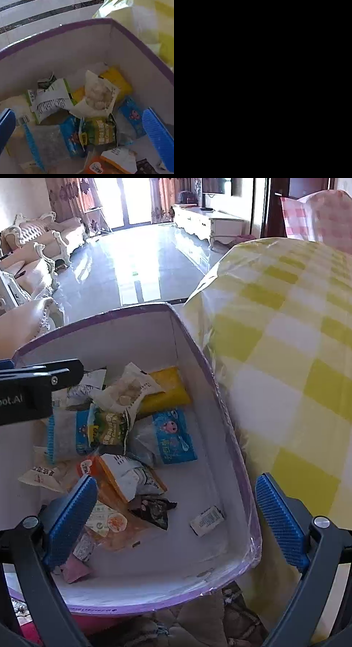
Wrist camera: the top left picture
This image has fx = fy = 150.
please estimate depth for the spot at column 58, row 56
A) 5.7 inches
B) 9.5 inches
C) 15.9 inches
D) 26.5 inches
B)
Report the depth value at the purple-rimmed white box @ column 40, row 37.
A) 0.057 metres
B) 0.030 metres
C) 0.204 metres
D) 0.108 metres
C)
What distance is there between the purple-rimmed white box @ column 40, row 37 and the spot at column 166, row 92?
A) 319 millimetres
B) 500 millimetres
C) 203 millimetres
C)
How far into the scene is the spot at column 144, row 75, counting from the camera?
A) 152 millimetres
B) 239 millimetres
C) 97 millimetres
B)
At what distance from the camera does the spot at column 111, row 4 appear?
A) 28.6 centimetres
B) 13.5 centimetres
A)
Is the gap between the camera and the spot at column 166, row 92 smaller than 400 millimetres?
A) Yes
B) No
A)
